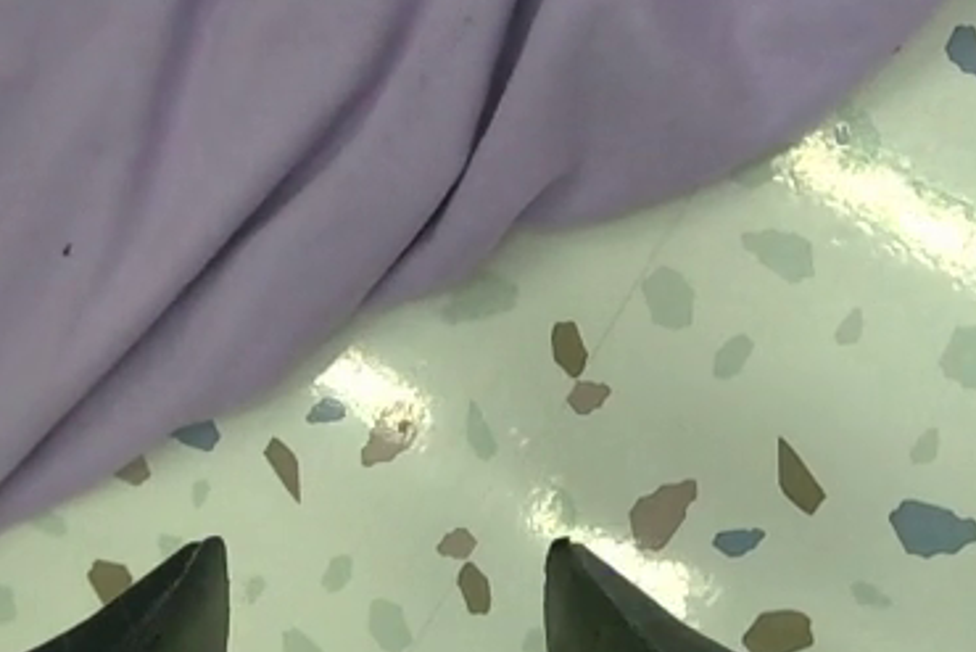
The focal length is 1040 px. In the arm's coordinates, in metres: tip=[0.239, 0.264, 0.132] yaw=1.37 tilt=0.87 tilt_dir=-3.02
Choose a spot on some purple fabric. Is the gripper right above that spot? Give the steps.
Purple fabric: at (69, 98)
Going straight down, the gripper lands at: (555, 488)
Gap right in the picture ≈ -0.125 m
Gap up in the picture ≈ 0.101 m
Picture right, in the arm's axes = (cos(yaw), sin(yaw)) = (cos(1.37), sin(1.37)) = (0.199, 0.980)
Picture up, in the arm's axes = (-sin(yaw), cos(yaw)) = (-0.980, 0.199)
Move = gap right · picture right + gap up · picture up = -0.125 · (0.199, 0.980) + 0.101 · (-0.980, 0.199) = (-0.124, -0.102) m
Goal = tip + move = (0.239, 0.264) + (-0.124, -0.102) = (0.115, 0.162) m
Distance to move = √((-0.124)² + (-0.102)²) = 0.161 m
Lined up (within 0.02 m)? 0.161 ≥ 0.02, so no
